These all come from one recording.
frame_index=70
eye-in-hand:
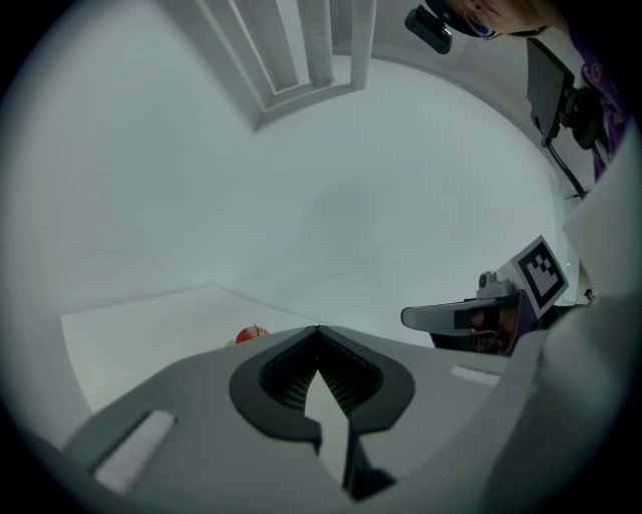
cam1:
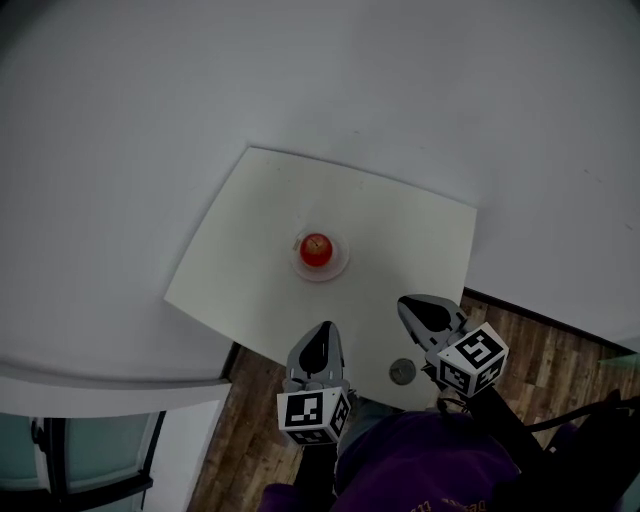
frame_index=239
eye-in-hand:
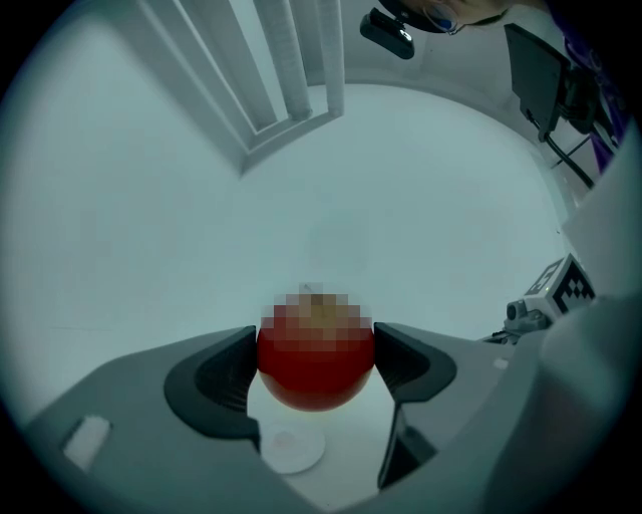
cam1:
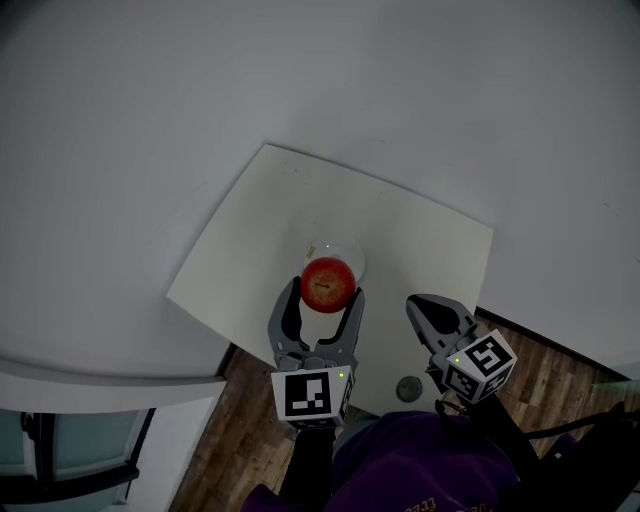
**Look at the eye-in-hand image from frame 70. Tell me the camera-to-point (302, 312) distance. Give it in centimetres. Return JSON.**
{"value_cm": 59.9}

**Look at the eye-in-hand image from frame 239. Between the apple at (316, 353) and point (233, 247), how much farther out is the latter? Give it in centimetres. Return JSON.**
{"value_cm": 54.0}

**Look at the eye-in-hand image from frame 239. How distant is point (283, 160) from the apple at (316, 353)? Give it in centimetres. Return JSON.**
{"value_cm": 81.3}

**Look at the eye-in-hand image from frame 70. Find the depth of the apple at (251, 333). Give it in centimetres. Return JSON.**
{"value_cm": 27.7}

